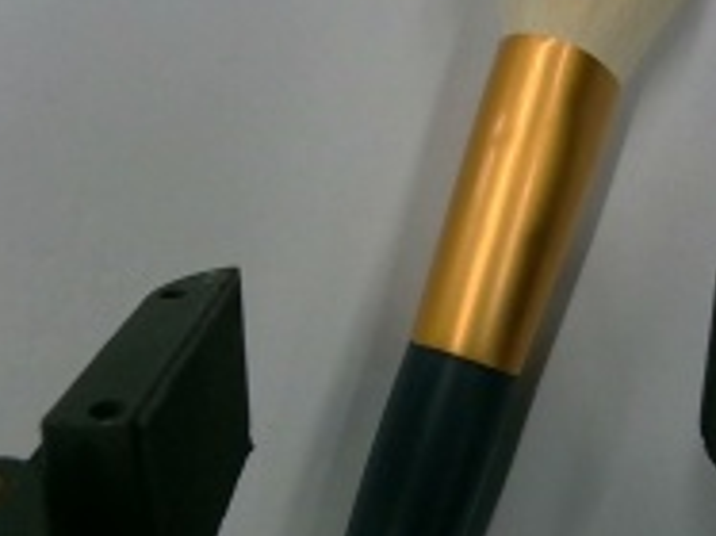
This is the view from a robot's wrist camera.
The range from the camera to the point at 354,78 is 14 centimetres.
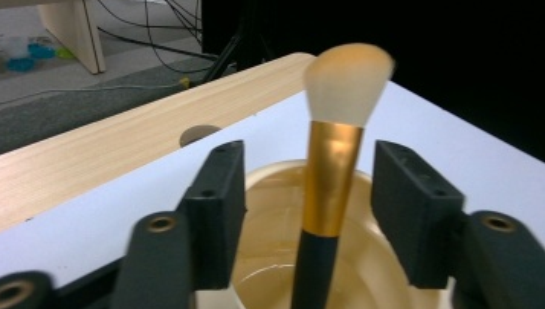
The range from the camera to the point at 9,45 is 157 centimetres.
